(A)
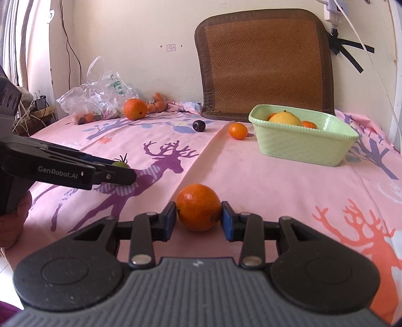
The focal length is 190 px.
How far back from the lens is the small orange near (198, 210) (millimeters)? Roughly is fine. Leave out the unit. 119
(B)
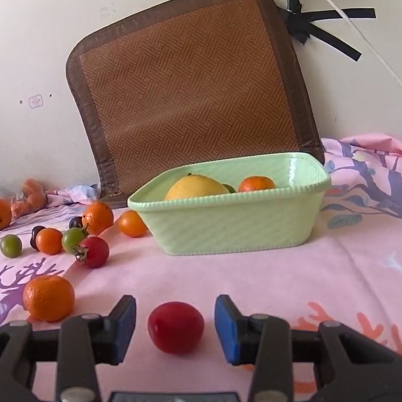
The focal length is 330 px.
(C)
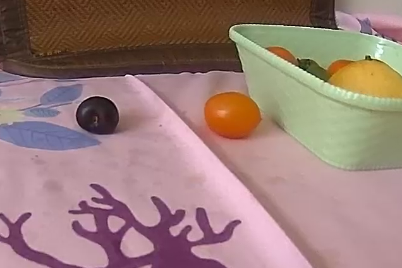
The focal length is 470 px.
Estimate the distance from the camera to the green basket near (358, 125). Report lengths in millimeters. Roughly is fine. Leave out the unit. 246
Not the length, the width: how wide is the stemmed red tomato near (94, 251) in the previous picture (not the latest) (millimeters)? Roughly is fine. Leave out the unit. 31
